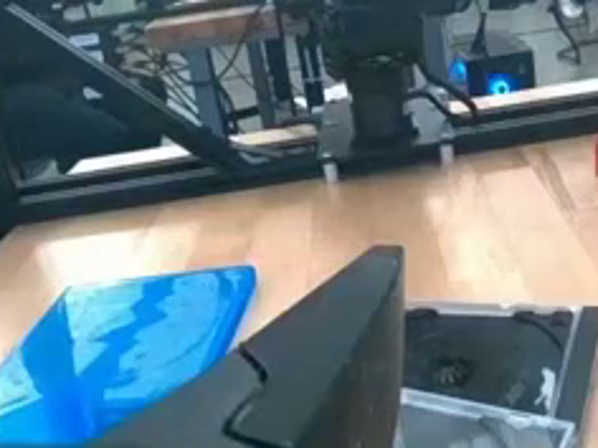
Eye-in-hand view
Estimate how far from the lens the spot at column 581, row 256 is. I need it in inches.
20.5 in
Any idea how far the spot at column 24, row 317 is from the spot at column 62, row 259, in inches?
3.9 in
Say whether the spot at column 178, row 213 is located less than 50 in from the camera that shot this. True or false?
True
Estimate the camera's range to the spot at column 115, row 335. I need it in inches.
21.2 in
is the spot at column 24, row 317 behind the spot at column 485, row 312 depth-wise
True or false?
True
